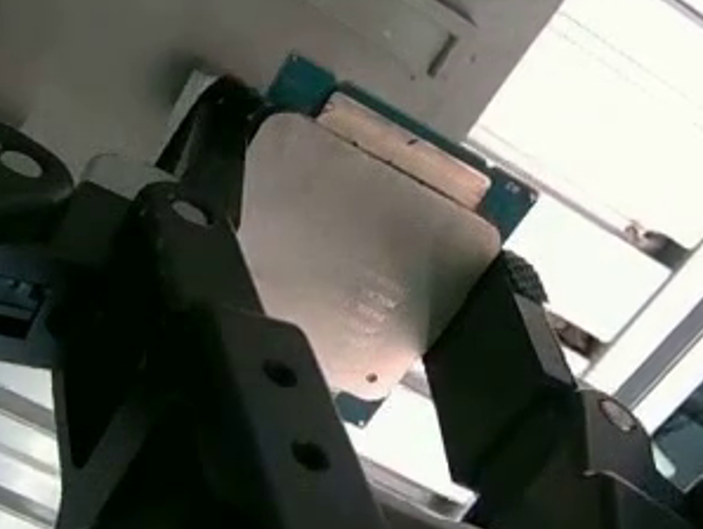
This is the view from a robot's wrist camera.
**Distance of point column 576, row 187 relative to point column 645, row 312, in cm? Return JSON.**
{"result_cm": 5.0}

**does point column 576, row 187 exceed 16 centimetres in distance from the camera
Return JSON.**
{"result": true}

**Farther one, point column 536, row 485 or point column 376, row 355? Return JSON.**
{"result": "point column 376, row 355"}

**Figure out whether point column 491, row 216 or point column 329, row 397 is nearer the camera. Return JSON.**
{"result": "point column 329, row 397"}

